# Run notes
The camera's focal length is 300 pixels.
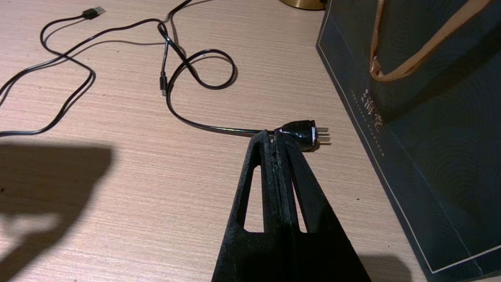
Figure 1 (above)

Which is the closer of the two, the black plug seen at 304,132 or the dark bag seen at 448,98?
dark bag
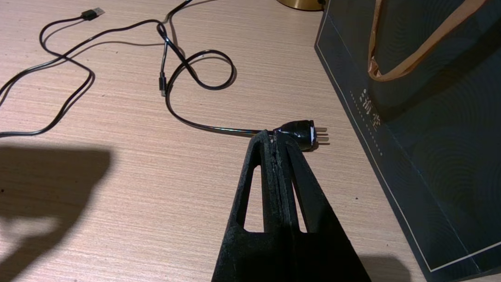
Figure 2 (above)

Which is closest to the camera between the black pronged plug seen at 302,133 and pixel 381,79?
pixel 381,79
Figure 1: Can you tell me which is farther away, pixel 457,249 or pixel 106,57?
pixel 106,57
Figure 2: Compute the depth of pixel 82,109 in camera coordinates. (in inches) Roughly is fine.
14
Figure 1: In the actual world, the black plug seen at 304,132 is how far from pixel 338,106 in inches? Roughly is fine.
3
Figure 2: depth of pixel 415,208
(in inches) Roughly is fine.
11
